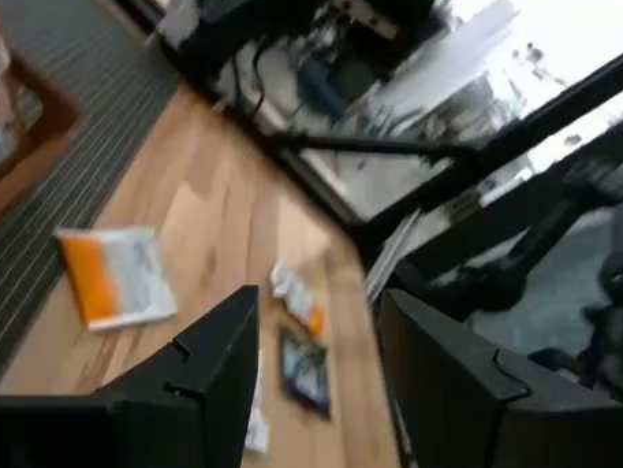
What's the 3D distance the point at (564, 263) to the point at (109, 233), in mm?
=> 2389 mm
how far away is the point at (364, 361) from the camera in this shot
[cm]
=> 50.3 cm
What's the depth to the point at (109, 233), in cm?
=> 28.6 cm
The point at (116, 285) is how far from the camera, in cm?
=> 26.6 cm
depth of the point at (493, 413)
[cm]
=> 6.3 cm
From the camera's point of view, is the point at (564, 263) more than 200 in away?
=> nope
